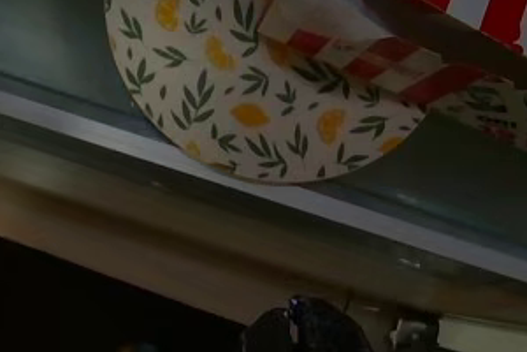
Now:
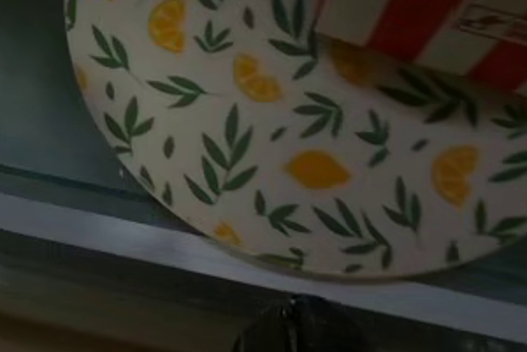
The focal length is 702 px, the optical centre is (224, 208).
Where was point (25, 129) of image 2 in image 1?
[72, 68]
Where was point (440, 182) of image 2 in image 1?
[321, 129]
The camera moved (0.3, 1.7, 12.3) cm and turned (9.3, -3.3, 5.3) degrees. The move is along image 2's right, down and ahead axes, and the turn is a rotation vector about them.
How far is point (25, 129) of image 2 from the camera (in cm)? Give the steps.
In image 1: (72, 68)
Lens distortion: small
Corrected for the turn = (72, 68) rotated by (-9.3, 3.3, -5.3) degrees = (109, 197)
Shift in x = 109 - 25 = 84 px
Pixels from centre = 109 - 224 = -115 px
Depth = (focal length * move right - pixels from centre * move ahead) / shift = (702 * 0.3 - (-115) * 12.3) / 84 = (210.6 - (-1414.5)) / 84 = 1625.1 / 84 = 19.3 cm
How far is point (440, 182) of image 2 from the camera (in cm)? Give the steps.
In image 1: (321, 129)
Lens distortion: small
Corrected for the turn = (321, 129) rotated by (-9.3, 3.3, -5.3) degrees = (359, 232)
Shift in x = 359 - 440 = -81 px
Pixels from centre = 359 - 224 = 135 px
Depth = (focal length * move right - pixels from centre * move ahead) / shift = (702 * 0.3 - 135 * 12.3) / (-81) = (210.6 - 1660.5) / (-81) = -1449.9 / (-81) = 17.9 cm
